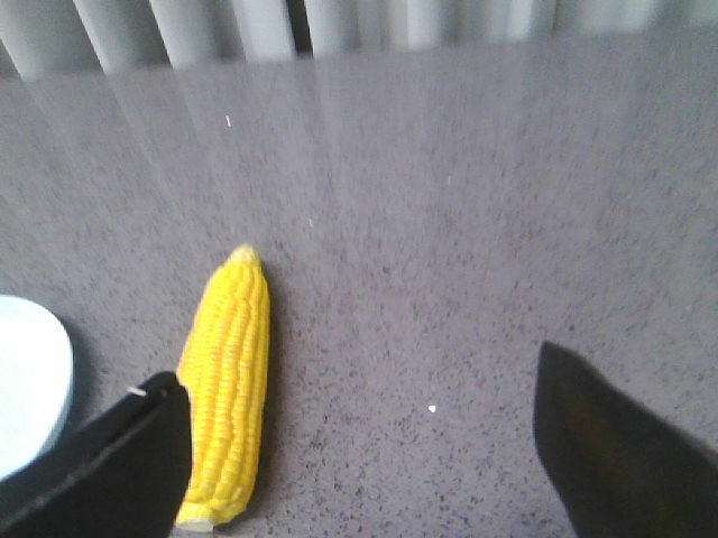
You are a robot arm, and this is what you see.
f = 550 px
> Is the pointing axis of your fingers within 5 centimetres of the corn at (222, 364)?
no
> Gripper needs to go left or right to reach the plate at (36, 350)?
Left, no doubt.
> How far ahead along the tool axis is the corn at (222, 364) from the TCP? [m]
Looks like 0.155 metres.
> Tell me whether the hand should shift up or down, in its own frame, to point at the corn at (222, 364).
The gripper should go down.
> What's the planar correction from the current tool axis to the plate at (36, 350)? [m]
Go 0.212 metres left and 0.114 metres down.
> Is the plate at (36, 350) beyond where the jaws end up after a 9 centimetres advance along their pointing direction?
yes
